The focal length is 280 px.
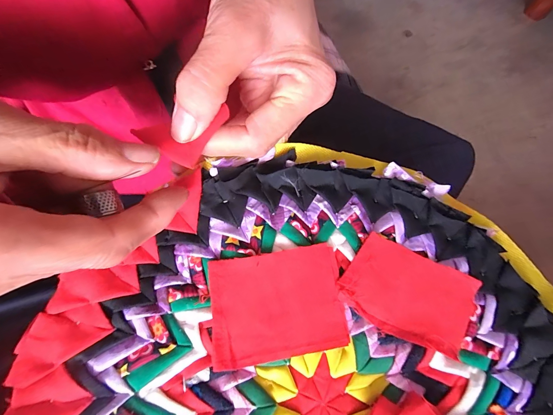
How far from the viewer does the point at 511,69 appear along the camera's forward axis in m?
1.43

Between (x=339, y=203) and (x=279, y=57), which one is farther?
(x=339, y=203)

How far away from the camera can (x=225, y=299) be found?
0.493 feet

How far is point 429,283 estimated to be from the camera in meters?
0.16

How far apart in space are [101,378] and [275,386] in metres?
0.09

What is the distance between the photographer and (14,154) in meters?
0.10

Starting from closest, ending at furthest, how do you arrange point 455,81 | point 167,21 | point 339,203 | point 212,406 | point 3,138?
point 3,138 → point 212,406 → point 339,203 → point 167,21 → point 455,81

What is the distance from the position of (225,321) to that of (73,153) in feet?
0.34

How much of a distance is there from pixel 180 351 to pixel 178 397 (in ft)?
0.07

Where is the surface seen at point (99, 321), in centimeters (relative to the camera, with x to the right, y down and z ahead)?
(-9.3, 6.0, 14.5)

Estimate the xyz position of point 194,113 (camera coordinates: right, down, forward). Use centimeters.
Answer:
(-4.1, -4.7, 13.9)

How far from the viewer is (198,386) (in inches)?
5.52

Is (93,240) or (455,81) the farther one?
(455,81)

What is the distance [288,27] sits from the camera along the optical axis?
0.14 metres

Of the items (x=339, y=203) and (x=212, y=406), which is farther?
(x=339, y=203)

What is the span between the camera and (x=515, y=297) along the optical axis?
0.16 m

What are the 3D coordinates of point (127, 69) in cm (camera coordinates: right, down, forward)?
(-11.7, -10.9, 21.8)

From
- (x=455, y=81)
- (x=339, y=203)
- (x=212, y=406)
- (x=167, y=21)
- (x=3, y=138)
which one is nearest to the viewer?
(x=3, y=138)

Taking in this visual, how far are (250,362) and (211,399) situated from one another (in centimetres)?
2.5

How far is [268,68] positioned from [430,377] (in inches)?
7.20

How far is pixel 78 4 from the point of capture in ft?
0.54

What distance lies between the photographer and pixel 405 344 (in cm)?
15.0
